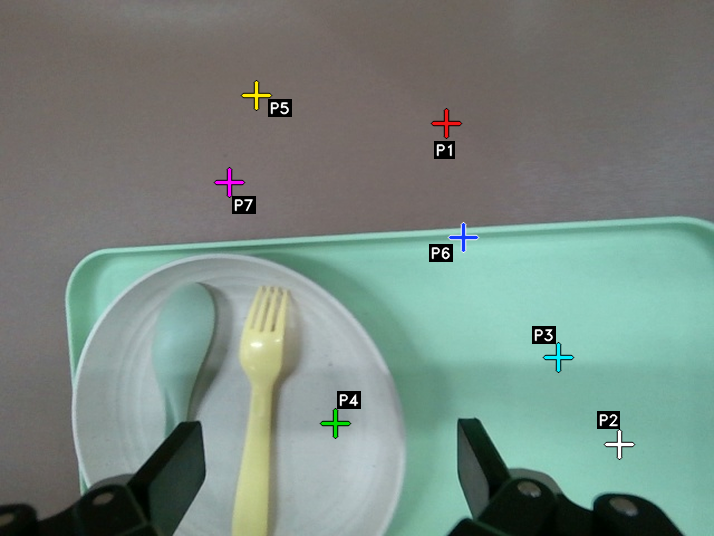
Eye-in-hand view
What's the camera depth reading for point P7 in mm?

259 millimetres

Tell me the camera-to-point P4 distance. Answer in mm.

243 millimetres

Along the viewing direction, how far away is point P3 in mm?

224 millimetres

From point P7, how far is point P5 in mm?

53 millimetres

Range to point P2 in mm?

220 millimetres

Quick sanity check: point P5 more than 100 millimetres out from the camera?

yes

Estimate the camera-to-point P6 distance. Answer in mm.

228 millimetres

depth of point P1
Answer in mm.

232 millimetres

